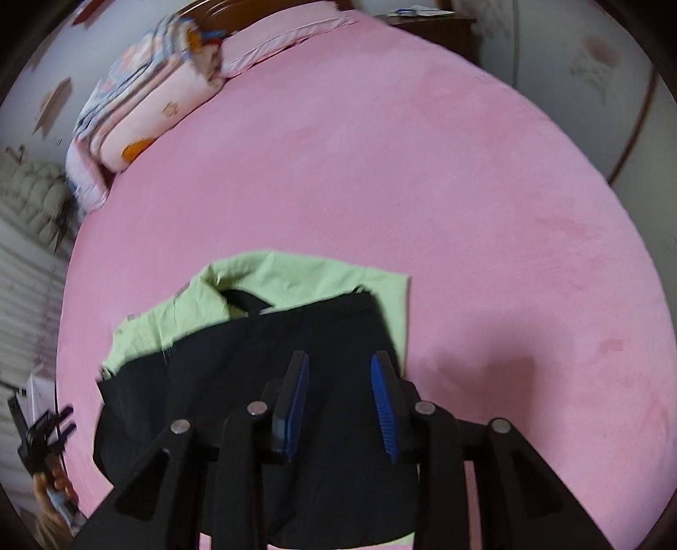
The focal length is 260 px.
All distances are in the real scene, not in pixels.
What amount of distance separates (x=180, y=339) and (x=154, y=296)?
0.580ft

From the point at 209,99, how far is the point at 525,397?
119.8 centimetres

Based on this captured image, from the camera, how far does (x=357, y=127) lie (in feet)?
1.181

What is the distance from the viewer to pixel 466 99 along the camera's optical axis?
321 millimetres

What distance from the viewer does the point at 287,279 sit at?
0.284 m

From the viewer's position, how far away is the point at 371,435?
0.612 ft

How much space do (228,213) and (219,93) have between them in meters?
0.764

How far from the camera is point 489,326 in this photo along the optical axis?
206 mm

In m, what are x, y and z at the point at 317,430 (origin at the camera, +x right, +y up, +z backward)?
(-0.018, -0.119, -0.197)

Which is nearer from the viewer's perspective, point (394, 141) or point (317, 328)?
point (317, 328)

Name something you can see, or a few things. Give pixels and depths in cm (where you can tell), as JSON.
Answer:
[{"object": "pillow", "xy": [144, 106]}, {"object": "pink bed cover", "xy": [423, 170], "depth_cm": 29.2}, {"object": "nightstand", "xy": [427, 20]}]

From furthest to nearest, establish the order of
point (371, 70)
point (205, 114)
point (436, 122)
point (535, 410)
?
point (205, 114)
point (371, 70)
point (436, 122)
point (535, 410)

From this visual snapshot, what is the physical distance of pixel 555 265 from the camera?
201 millimetres

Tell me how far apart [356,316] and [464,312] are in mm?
101

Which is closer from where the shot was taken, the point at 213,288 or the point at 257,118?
the point at 213,288

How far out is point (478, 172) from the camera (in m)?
0.267

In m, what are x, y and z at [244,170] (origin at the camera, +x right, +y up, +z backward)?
(-0.170, 0.214, -0.408)

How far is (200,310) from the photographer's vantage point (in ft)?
0.885
